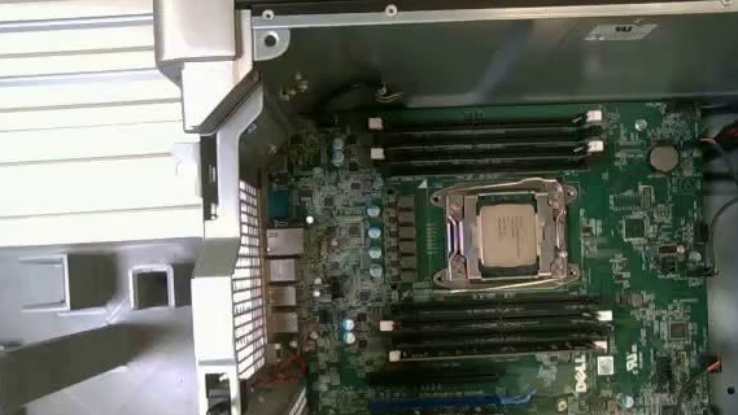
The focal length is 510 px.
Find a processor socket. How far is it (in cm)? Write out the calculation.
Pixel: (506, 226)
Edges: (447, 235), (565, 231)
Apparent size = √((565 − 447)² + (235 − 231)²) = 118 px
Real size ≈ 8.1 cm
Distance from the camera = focal length × real size / apparent size = 510 × 8.1 / 118 = 35.0 cm
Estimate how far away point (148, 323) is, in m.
0.372
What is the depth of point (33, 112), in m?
0.378
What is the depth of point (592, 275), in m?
0.356
